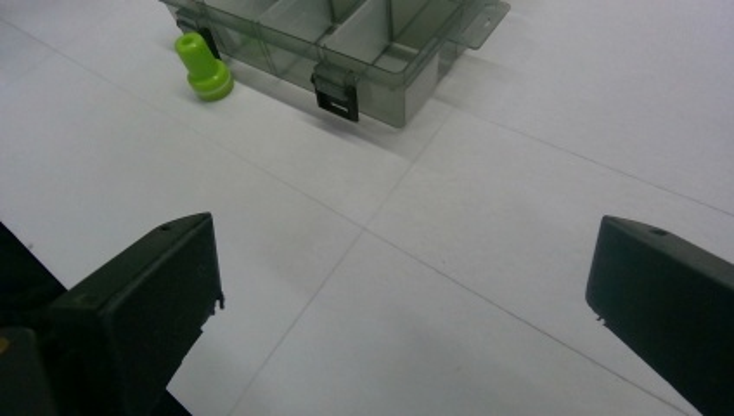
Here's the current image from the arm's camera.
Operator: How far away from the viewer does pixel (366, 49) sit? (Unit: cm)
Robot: 22.8 cm.
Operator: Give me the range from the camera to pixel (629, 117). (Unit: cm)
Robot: 20.3 cm.
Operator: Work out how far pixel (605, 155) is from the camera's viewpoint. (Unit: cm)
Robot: 19.3 cm.
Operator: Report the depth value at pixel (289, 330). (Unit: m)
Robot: 0.169 m.
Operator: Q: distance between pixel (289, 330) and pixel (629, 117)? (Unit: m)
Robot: 0.208 m.
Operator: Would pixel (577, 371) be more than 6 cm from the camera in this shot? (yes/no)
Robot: Yes.
